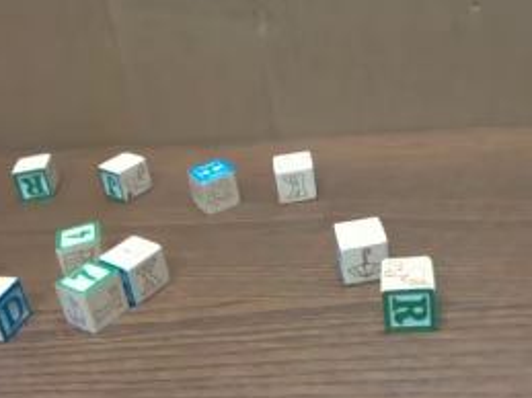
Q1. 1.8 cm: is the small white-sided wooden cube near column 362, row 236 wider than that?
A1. Yep.

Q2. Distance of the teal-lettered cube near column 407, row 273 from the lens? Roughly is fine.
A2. Estimated at 38 cm.

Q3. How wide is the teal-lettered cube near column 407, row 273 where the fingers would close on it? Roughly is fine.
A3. Best guess: 3 cm.

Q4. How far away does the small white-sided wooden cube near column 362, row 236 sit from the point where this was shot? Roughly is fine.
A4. 42 cm, roughly.

